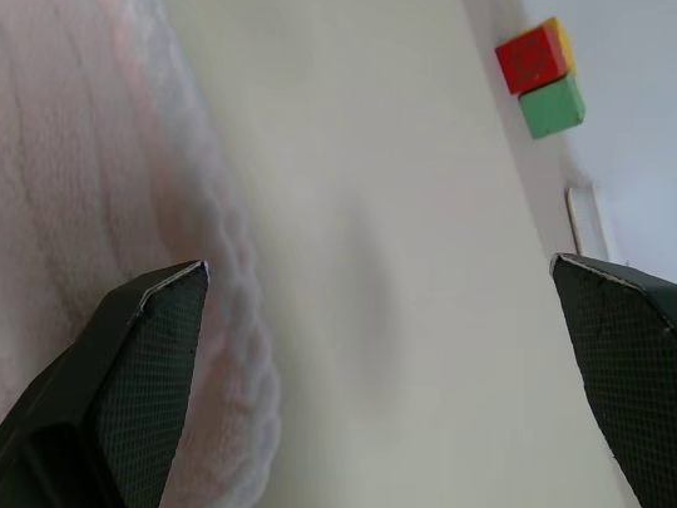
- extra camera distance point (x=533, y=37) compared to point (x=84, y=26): 27.9 cm
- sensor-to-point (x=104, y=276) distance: 9.0 cm
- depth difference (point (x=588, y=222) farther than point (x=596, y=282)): 36.2 cm
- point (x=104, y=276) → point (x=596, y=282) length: 8.6 cm
